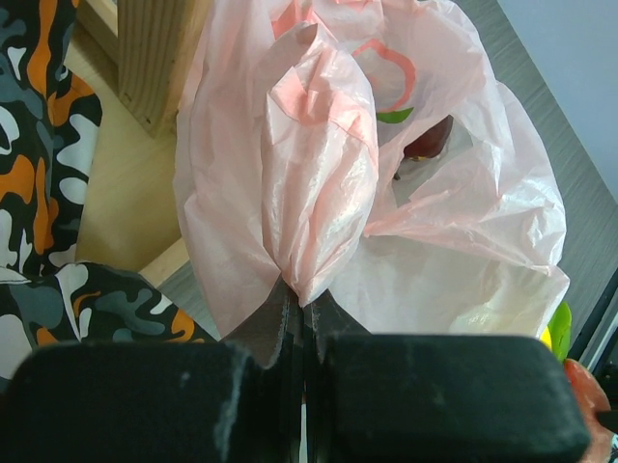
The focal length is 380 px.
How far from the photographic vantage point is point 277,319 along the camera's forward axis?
9.6 centimetres

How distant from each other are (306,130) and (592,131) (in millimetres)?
673

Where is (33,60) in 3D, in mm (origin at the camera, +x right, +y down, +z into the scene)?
(-159, -99, 215)

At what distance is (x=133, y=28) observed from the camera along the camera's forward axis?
0.21 meters

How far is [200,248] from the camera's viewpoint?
0.475ft

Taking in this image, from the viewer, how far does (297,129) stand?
0.370 feet

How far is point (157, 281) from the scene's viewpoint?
26.8 centimetres

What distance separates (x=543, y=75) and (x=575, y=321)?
1.239 feet

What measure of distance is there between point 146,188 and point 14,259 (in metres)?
0.14

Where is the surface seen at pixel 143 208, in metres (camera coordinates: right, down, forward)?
(-0.140, -0.021, 0.317)

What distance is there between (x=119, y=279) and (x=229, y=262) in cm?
13.0

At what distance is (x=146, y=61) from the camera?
0.23 metres

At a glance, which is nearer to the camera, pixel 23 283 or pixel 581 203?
pixel 23 283

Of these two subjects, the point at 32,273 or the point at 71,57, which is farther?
the point at 71,57

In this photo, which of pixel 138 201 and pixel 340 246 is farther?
pixel 138 201

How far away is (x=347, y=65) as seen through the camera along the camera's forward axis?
12.0 cm

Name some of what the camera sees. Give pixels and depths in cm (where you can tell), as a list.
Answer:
- bag [319, 174]: 11.0 cm
- dark red fruit [430, 140]

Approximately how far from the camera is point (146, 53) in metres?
0.22
